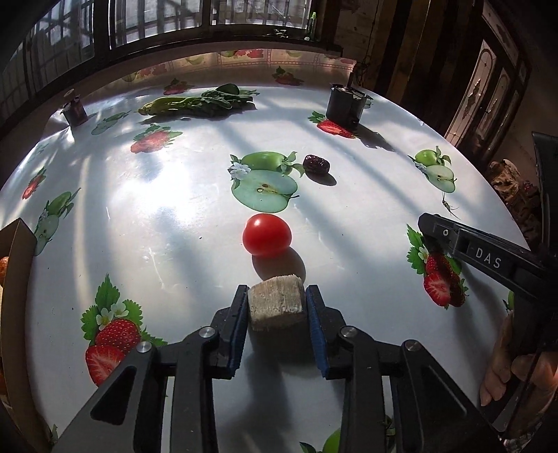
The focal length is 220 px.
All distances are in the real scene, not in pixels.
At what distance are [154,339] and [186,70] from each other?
55.9 centimetres

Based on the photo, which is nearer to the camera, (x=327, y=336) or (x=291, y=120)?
(x=327, y=336)

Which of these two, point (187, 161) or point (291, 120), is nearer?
point (187, 161)

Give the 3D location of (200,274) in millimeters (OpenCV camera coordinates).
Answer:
(-52, 26, 136)

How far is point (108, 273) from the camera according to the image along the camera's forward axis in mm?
124

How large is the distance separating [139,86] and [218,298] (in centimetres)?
56.9

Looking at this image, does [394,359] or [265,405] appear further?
[265,405]

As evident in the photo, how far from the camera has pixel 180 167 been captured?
0.651 ft

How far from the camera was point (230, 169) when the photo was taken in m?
0.201

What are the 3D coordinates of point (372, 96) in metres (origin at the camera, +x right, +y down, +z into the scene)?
(0.225, -0.332, 0.398)

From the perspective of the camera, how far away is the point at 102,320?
0.338ft

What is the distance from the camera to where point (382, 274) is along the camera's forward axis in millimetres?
150

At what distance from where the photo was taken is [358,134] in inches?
11.33

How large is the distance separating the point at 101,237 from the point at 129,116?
0.296 meters

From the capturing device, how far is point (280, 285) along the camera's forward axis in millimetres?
108

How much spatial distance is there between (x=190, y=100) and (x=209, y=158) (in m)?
0.157

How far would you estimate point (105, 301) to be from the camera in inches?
4.38

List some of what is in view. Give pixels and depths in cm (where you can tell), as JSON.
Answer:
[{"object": "red tomato", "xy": [266, 235], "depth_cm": 13.4}, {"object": "cardboard box", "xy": [15, 278]}, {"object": "desk", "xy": [174, 227], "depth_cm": 15.5}, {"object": "pale chunk", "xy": [277, 306], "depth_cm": 10.0}]
